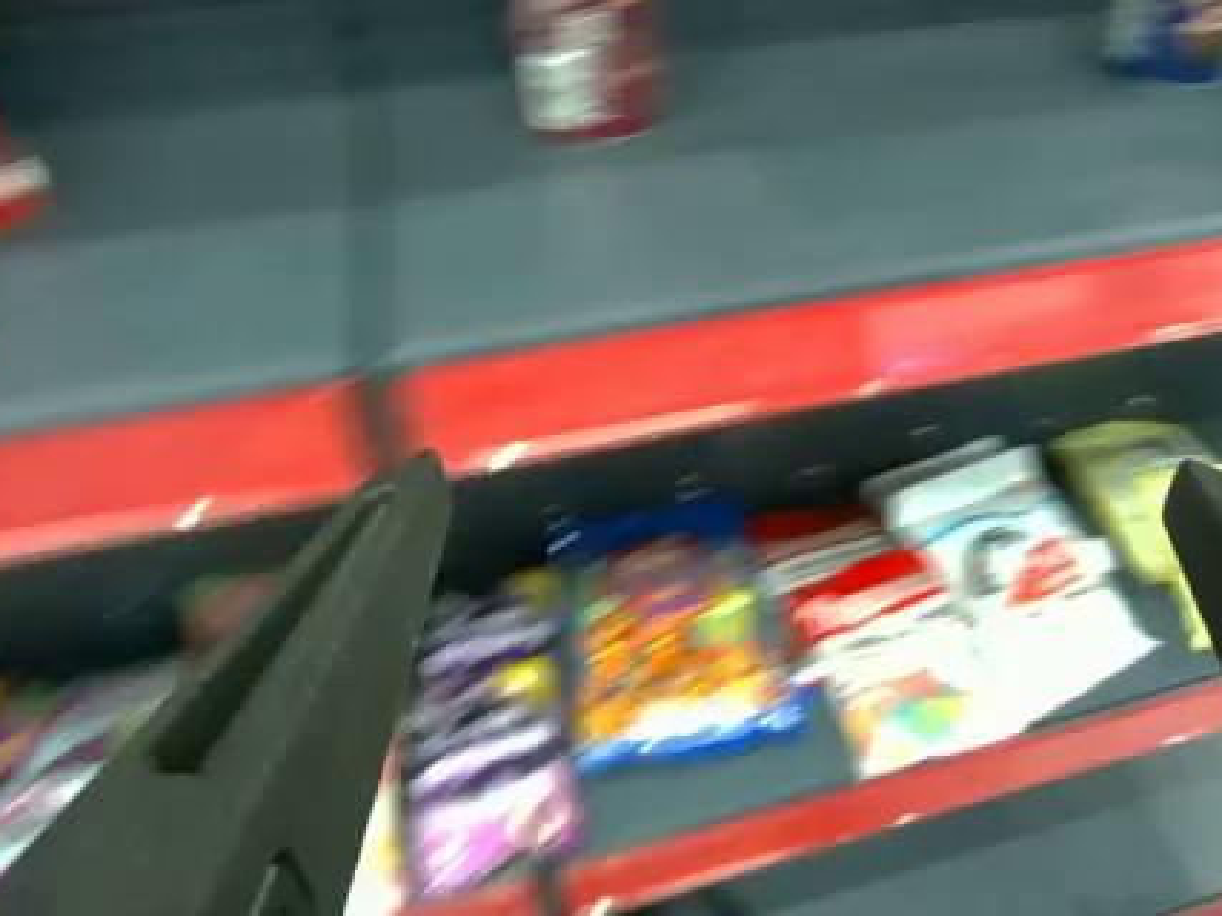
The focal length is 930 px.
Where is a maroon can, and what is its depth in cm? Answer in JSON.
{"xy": [588, 52], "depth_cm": 45.7}
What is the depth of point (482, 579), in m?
0.847
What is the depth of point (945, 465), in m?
0.840
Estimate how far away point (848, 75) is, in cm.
56.3
